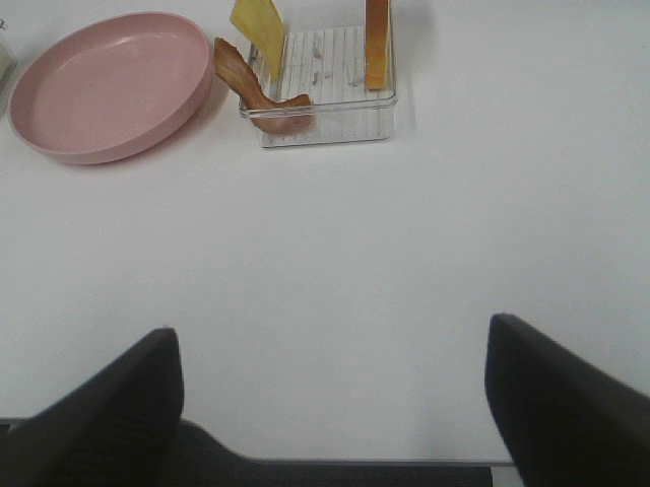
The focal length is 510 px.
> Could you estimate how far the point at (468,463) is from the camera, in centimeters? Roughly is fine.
30 centimetres
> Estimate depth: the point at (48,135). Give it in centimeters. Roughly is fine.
50 centimetres
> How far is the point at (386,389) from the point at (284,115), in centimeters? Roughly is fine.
23 centimetres
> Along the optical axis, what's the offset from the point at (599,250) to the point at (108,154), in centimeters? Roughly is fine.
9 centimetres
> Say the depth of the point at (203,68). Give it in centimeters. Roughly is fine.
52 centimetres
